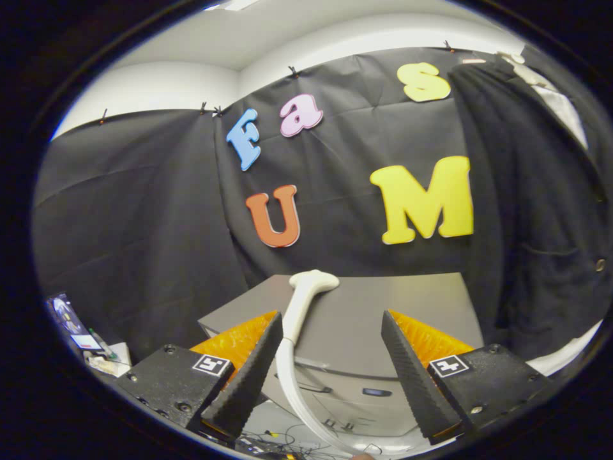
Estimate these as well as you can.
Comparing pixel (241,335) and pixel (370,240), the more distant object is pixel (370,240).
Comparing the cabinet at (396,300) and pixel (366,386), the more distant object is the cabinet at (396,300).
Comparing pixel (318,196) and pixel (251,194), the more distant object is pixel (251,194).
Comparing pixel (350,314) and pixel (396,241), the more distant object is pixel (396,241).
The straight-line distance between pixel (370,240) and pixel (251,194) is 60 centimetres.
